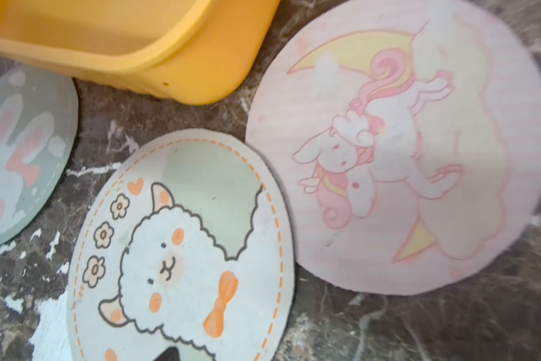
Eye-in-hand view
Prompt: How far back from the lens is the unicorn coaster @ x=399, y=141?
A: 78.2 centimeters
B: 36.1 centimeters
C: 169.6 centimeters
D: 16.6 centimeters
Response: D

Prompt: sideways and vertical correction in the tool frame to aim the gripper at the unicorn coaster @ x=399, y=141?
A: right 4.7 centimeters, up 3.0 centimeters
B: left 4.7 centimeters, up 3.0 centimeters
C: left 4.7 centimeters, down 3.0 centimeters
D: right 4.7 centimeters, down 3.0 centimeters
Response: A

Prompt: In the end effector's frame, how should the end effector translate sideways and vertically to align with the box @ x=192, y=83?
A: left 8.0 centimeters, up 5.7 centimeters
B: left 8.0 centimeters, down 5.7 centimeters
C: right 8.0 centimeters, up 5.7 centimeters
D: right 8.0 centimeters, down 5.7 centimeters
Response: A

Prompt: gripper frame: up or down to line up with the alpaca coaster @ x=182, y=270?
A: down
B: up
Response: A

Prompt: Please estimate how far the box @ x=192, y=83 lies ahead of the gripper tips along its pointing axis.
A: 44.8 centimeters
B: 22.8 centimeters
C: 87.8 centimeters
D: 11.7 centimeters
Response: D

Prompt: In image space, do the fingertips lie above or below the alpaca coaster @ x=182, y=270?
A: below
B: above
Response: A

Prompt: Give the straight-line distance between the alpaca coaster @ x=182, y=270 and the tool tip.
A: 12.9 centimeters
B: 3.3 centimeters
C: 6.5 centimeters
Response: A

